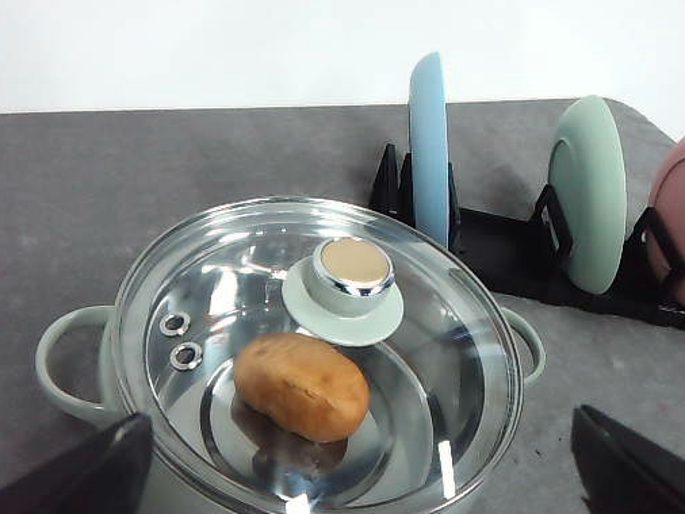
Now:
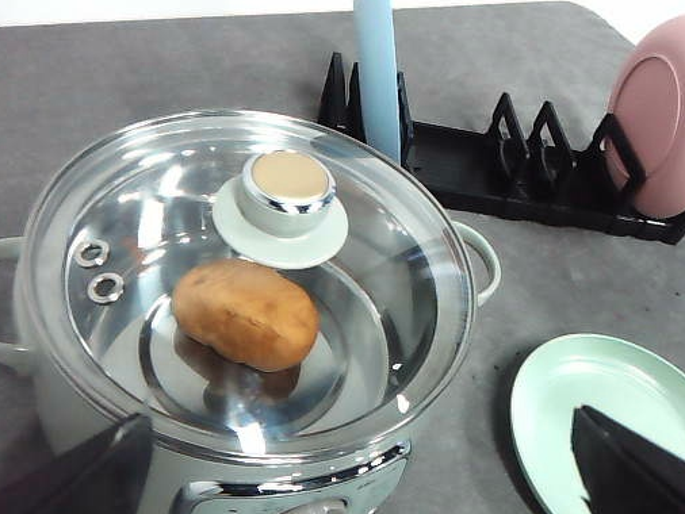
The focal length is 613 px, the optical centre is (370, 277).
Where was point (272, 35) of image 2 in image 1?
[330, 125]
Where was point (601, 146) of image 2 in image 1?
[642, 238]
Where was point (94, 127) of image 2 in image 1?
[166, 204]
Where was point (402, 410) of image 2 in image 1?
[448, 490]
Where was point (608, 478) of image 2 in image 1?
on the gripper
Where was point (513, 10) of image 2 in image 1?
[555, 106]
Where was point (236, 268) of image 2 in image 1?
[295, 341]
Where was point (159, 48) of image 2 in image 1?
[228, 134]
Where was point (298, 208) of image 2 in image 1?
[360, 291]
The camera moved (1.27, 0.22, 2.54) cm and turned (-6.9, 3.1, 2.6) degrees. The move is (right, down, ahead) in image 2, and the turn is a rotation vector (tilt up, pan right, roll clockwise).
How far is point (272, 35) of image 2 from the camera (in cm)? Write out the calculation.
Match in image 1: (330, 125)
Lens distortion: small
Without the rotation = (330, 125) rotated by (6.9, -3.1, -2.6) degrees = (285, 46)
Disparity in x = 285 - 272 = 13 px
Pixels from centre = 285 - 370 = -85 px
Depth = (focal length * move right - pixels from centre * move ahead) / disparity = (613 * 1.27 - (-85) * 2.54) / 13 = (778.51 - (-215.9)) / 13 = 994.41 / 13 = 76.5 cm
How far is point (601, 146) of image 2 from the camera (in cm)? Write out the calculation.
Match in image 1: (642, 238)
Lens distortion: small
Without the rotation = (642, 238) rotated by (6.9, -3.1, -2.6) degrees = (603, 153)
Disparity in y = 153 - 146 = 7 px, too small to triangulate
Depth by eye: about 70.5 cm
